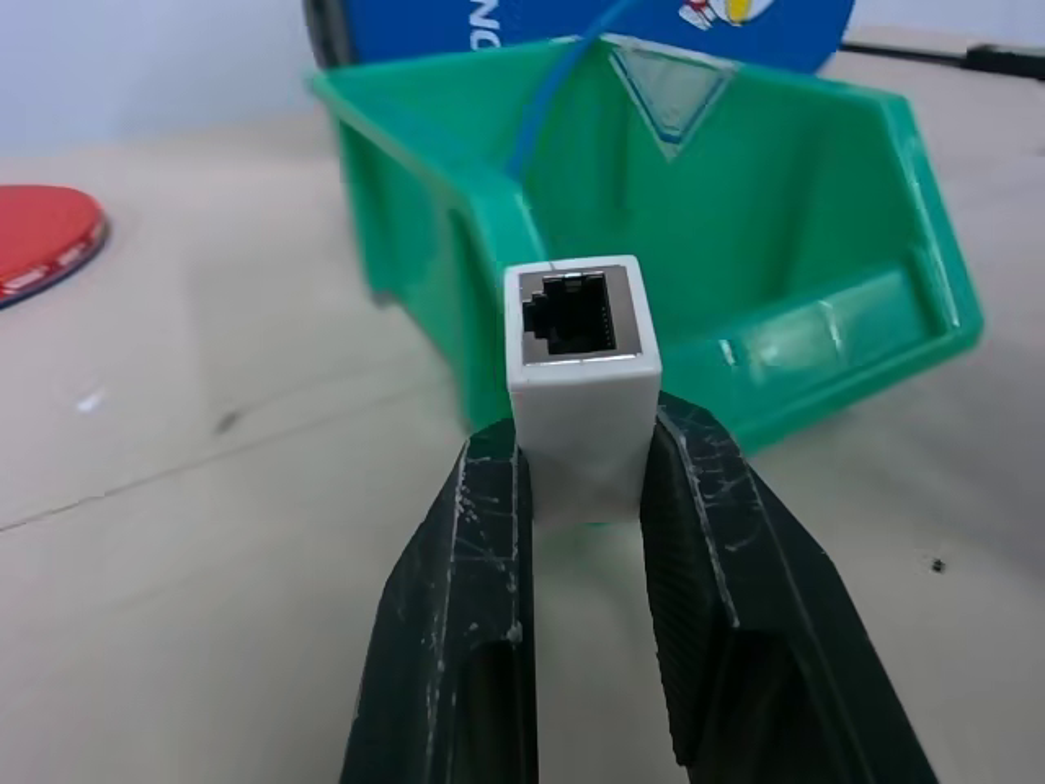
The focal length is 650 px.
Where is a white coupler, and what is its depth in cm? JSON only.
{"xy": [580, 379], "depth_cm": 7.6}
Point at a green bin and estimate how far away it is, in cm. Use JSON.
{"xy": [786, 213], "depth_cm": 18.5}
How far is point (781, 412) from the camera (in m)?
0.135
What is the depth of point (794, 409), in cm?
13.6
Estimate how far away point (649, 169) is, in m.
0.235
